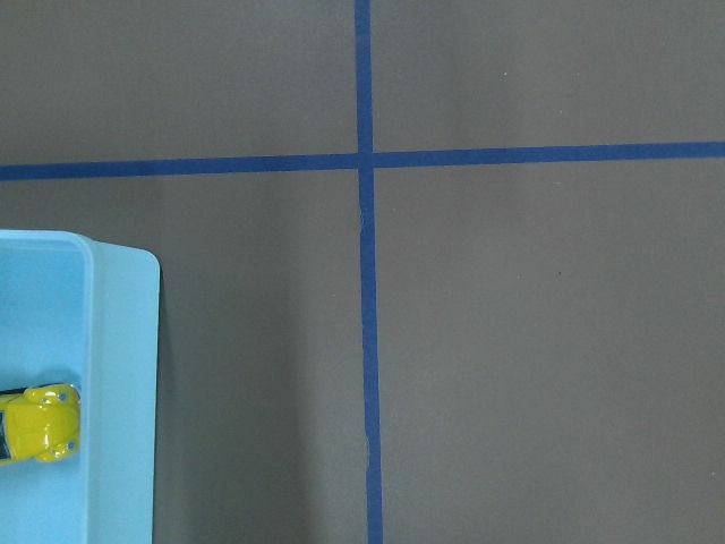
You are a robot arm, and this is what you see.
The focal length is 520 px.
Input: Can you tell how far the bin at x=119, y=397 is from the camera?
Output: 29.1 cm
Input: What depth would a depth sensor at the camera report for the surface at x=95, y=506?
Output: 26.4 cm
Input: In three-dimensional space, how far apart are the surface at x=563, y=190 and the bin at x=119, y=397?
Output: 30.3 cm
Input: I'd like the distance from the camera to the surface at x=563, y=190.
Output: 35.0 cm
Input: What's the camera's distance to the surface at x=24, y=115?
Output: 35.4 cm
